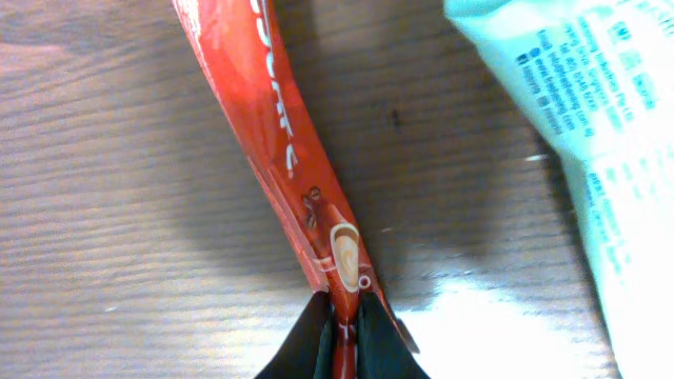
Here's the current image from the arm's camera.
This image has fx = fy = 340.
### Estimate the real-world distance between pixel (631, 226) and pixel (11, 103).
Approx. 18.0 centimetres.

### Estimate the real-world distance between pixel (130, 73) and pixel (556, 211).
Approx. 12.7 centimetres.

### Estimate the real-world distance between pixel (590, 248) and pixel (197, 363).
Approx. 12.6 centimetres.

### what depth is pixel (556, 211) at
Approx. 9.0 centimetres.

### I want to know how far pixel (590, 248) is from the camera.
Approx. 8.5 centimetres.

